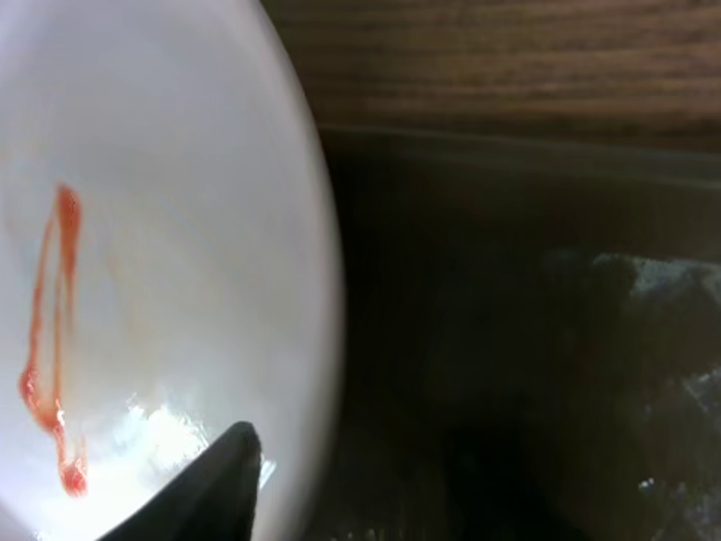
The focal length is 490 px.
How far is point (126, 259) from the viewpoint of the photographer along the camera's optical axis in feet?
0.43

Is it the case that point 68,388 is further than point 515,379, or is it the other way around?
point 68,388

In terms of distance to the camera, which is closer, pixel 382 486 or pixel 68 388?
pixel 382 486

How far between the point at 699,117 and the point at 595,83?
2.1 centimetres

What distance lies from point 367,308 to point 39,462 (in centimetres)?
11.7

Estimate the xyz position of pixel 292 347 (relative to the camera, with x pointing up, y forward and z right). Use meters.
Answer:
(-0.018, 0.115, -0.016)

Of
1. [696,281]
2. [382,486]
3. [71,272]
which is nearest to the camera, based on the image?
[696,281]

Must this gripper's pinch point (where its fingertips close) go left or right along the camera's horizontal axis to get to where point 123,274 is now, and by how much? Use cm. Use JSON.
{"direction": "left", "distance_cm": 6.2}

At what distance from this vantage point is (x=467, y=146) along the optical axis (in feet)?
0.37

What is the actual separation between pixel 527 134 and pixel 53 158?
0.13 m

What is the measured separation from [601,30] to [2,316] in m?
0.19

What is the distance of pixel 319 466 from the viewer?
11.9 cm

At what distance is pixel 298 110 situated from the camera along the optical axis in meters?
0.12

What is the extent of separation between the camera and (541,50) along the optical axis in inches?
4.37

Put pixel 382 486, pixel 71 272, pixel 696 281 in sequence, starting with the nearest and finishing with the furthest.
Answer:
1. pixel 696 281
2. pixel 382 486
3. pixel 71 272

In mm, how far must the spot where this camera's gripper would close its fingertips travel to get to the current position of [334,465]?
30

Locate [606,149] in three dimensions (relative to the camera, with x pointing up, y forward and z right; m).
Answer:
(0.025, 0.102, 0.051)

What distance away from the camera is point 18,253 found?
0.493 ft

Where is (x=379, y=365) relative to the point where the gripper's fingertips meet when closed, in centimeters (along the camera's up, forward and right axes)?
(1.2, 2.3, 0.7)

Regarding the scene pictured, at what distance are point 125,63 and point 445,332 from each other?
109 millimetres

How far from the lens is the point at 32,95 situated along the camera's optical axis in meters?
0.14

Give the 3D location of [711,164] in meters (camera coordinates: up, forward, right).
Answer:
(0.020, 0.095, 0.068)

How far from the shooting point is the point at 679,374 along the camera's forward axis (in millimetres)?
96

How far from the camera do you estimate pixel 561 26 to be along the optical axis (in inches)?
4.34

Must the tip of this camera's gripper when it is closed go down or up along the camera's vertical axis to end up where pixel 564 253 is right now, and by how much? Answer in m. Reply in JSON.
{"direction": "up", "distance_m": 0.038}

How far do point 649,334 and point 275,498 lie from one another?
9.1cm
